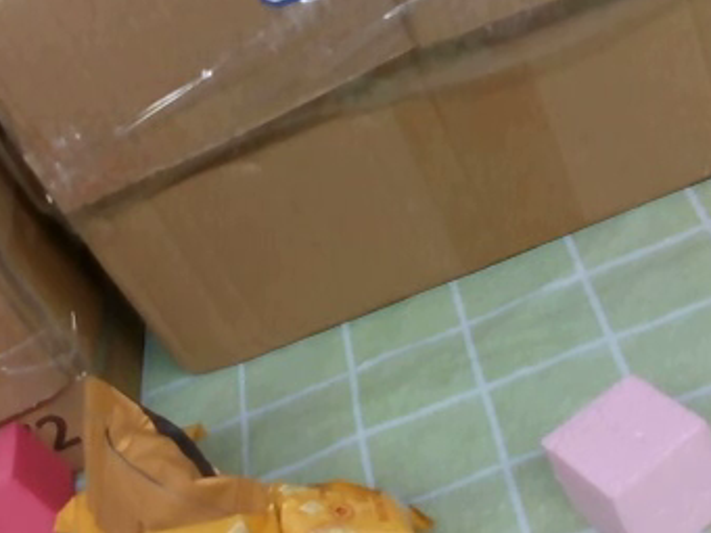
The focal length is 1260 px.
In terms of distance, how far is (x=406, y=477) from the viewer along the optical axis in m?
0.467

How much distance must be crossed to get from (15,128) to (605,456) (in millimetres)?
248

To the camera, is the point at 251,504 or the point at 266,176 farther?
the point at 266,176

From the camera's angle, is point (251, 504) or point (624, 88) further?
point (624, 88)

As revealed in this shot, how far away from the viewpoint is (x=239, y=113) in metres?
0.481

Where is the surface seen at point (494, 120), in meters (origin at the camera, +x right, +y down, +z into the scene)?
(0.054, -0.057, 0.501)

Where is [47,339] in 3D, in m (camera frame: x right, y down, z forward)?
(-0.123, 0.029, 0.500)

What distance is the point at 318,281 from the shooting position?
21.37 inches

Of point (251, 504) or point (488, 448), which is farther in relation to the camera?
point (488, 448)

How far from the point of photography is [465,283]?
544 mm

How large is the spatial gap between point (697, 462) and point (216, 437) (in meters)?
0.220

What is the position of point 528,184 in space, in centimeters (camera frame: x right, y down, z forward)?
(7.0, -3.3, 52.4)

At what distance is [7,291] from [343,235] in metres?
0.138

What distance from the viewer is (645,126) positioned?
0.513m

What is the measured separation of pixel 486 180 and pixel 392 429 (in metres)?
0.109

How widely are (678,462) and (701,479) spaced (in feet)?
0.048

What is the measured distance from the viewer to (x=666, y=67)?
0.496 m

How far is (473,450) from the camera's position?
1.523 feet

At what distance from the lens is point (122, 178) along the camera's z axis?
0.494m

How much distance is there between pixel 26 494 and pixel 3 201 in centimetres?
11.8

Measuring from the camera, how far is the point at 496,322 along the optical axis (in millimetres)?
516
